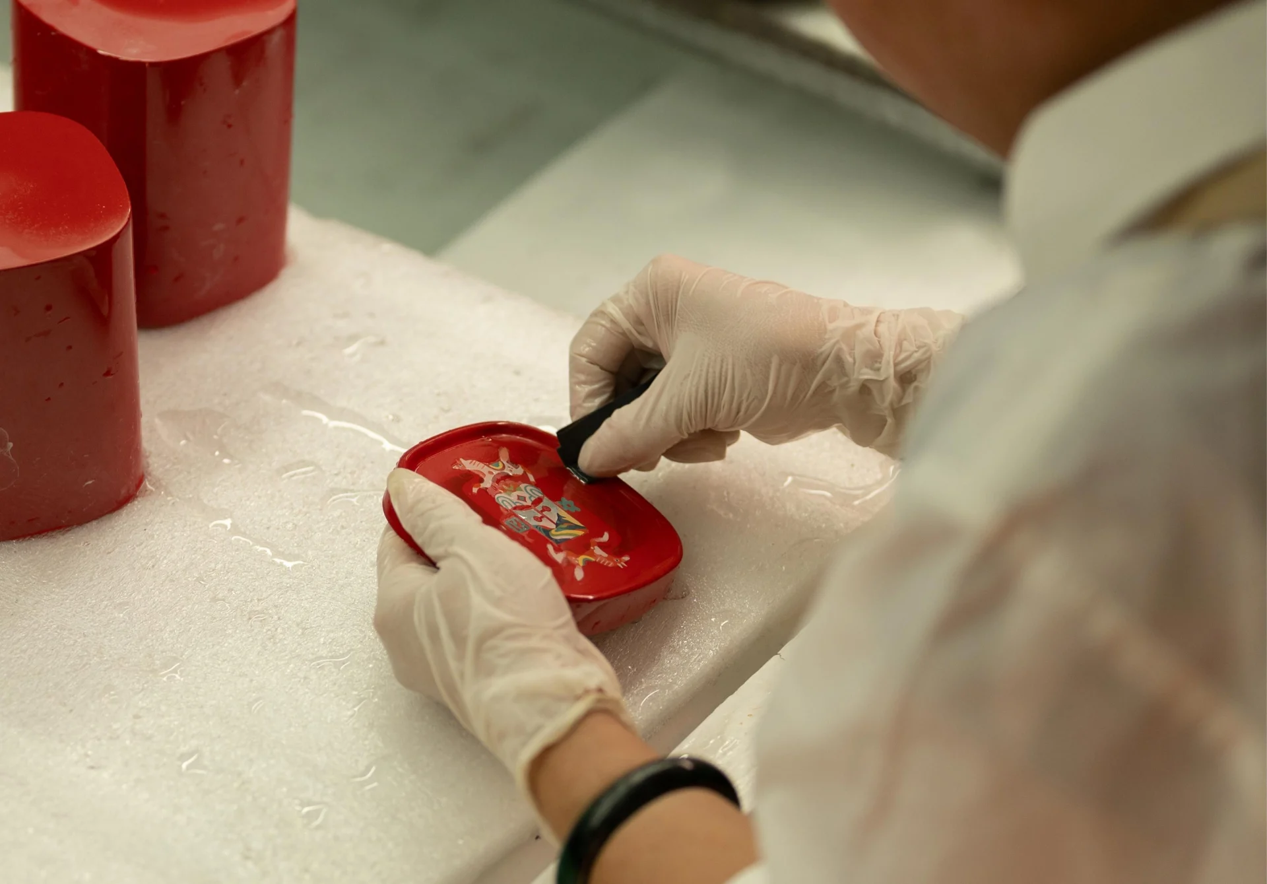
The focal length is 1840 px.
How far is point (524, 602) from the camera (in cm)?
70.8
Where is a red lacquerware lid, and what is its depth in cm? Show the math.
Location: (550, 508)
Edges: (418, 444), (672, 571)
Size in the image = √((672 - 418)² + (571 - 444)²) = 284 px
Physical size ≈ 12.3 cm
Distance from the camera = focal length · physical size / size in the image = 1840 · 12.3 / 284 = 79.7 cm
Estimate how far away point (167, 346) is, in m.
0.901
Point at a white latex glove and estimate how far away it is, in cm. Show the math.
Location: (745, 366)
Edges: (570, 369), (939, 354)
Size in the image = √((939 - 570)² + (369 - 354)²) = 369 px
Physical size ≈ 16.3 cm
Distance from the camera = focal length · physical size / size in the image = 1840 · 16.3 / 369 = 81.3 cm
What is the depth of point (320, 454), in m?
0.856
